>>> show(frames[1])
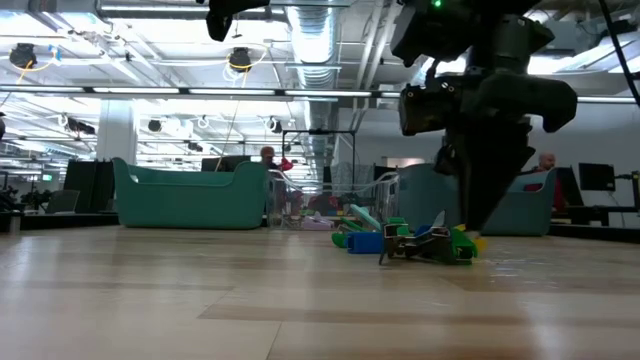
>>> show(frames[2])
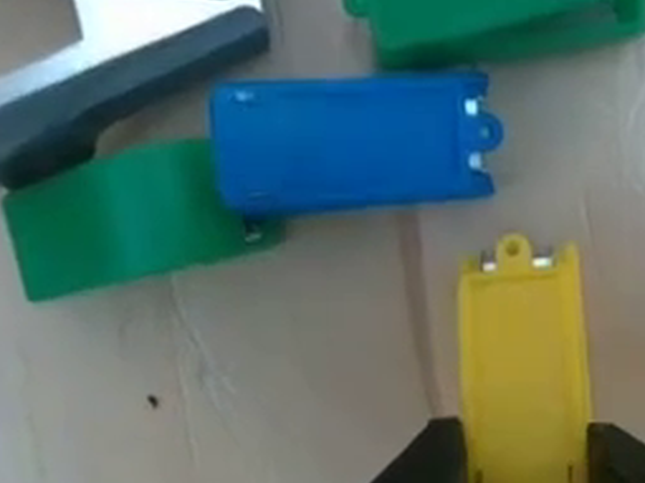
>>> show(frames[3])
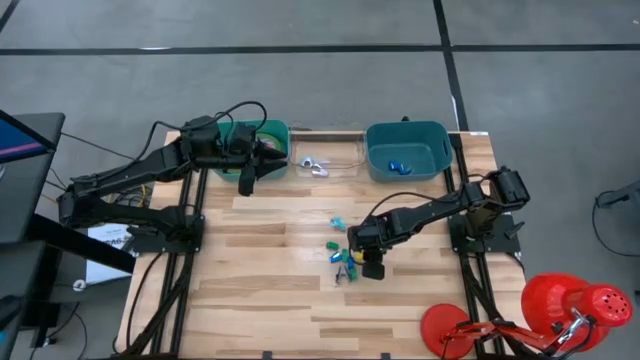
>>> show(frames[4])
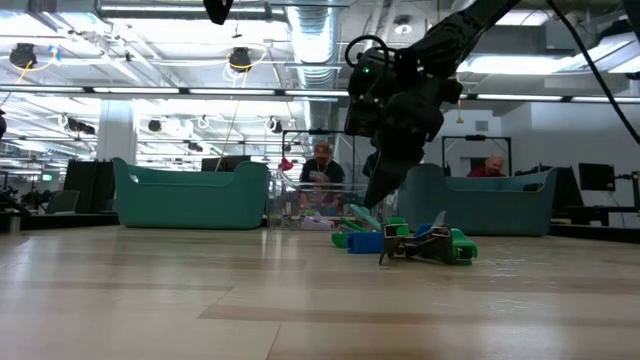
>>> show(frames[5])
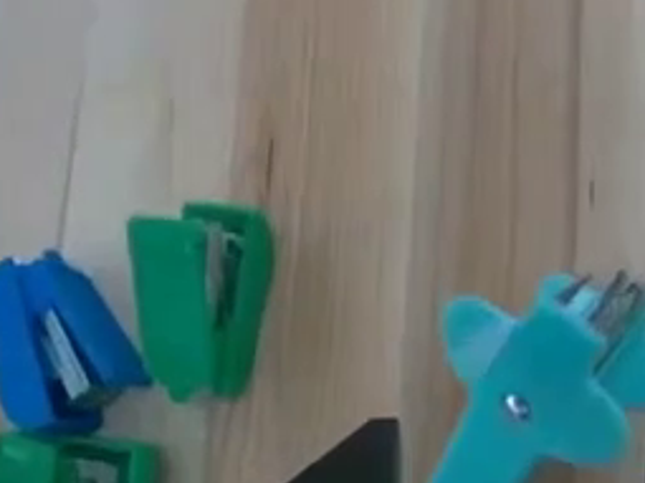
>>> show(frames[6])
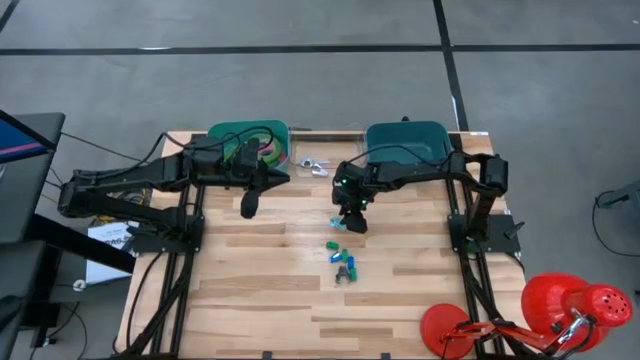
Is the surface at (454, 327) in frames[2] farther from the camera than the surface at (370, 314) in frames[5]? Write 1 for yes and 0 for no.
0
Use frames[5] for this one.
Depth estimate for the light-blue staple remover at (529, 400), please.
Approx. 0.12 meters.
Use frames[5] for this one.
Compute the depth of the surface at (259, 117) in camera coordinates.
Approx. 0.19 meters.
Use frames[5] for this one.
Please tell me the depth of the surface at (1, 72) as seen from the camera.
Approx. 0.23 meters.
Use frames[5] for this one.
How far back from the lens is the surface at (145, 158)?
Approx. 0.20 meters.
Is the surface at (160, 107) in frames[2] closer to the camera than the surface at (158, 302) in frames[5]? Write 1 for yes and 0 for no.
1
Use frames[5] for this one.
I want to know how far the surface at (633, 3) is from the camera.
Approx. 0.16 meters.
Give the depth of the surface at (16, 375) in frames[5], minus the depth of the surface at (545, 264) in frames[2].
0.07 meters.
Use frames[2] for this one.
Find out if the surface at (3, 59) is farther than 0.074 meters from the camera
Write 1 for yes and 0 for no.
1
